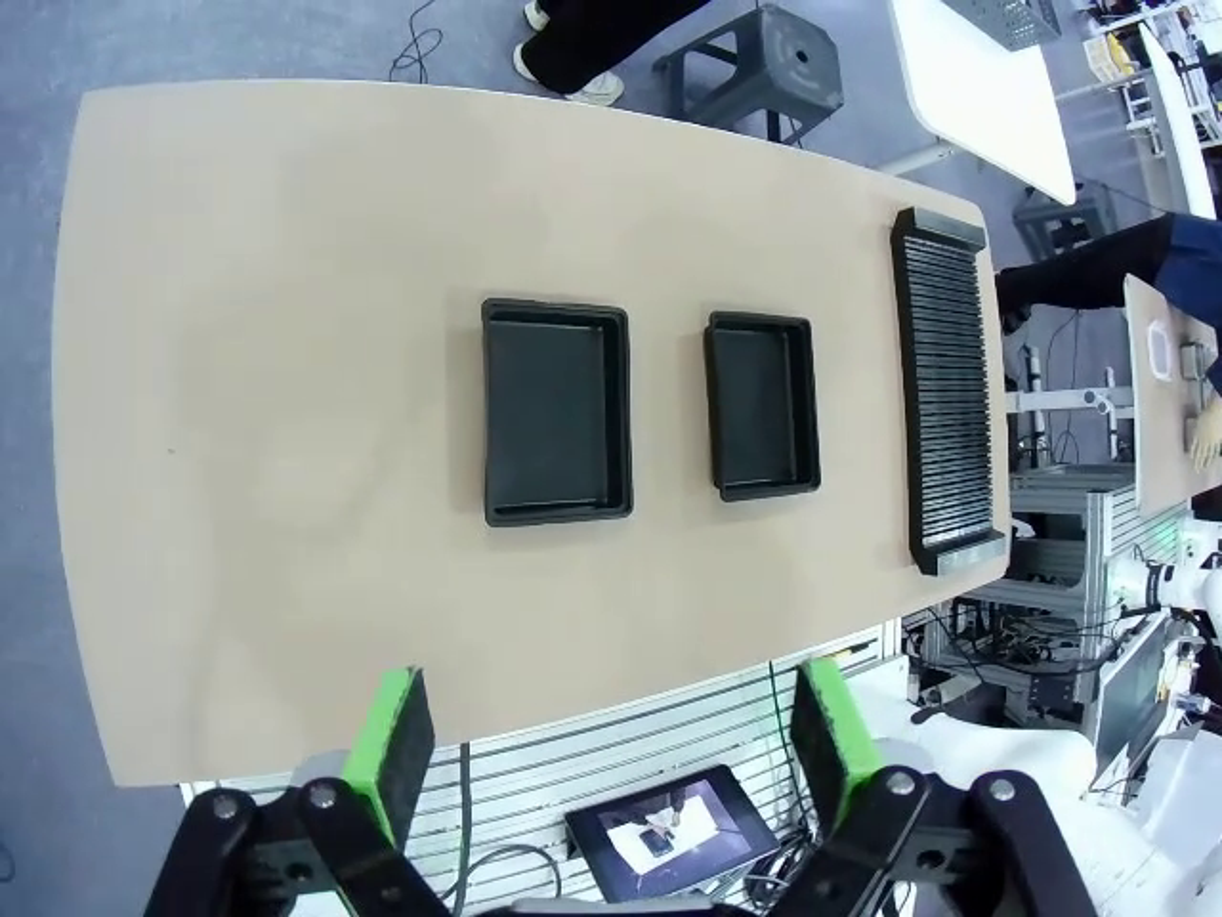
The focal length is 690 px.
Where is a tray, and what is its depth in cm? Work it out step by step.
Position in the image: (558, 459)
Edges: (556, 305), (558, 521)
Size in pixels = sqrt((558 - 556)^2 + (521 - 305)^2) = 216 px
Actual size: about 18.8 cm
Distance = focal length * actual size / size in pixels = 690 * 18.8 / 216 = 60.1 cm
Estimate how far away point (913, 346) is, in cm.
82.2
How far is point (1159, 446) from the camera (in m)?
1.379
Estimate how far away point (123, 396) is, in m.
0.442
